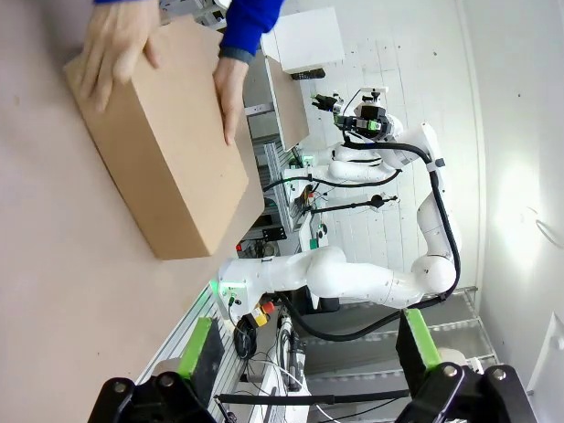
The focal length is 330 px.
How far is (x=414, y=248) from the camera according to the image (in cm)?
352.0

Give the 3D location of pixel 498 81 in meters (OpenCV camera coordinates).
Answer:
(1.868, -1.136, 2.289)

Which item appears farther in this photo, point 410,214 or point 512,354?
point 410,214

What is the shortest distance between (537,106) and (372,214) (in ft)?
6.75

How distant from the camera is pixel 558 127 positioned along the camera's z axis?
161.1 cm

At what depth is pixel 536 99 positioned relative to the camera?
5.934 ft

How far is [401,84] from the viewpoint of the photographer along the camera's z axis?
9.481 feet

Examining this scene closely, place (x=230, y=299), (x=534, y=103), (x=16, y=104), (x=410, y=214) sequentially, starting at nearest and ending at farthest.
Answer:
1. (x=16, y=104)
2. (x=230, y=299)
3. (x=534, y=103)
4. (x=410, y=214)

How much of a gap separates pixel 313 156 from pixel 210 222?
2.17 m

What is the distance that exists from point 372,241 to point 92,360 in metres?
3.50

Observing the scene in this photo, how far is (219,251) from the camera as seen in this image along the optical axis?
74.8 centimetres

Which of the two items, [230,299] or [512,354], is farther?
[512,354]

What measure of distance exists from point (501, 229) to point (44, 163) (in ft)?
11.18

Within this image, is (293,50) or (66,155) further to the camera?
(293,50)

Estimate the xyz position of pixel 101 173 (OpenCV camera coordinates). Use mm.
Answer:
(-248, -54, 408)

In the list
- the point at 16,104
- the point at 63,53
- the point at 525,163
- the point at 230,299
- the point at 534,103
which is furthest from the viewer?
the point at 525,163

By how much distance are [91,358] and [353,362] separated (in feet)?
11.67

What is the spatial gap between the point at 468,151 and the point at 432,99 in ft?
2.11

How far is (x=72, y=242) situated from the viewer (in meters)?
0.35

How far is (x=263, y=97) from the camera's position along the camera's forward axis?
9.575ft

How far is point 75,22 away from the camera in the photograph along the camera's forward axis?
35.4 cm

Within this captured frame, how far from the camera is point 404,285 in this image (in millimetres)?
865

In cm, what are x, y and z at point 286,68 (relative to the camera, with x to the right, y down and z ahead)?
(2.9, -96.6, 211.2)
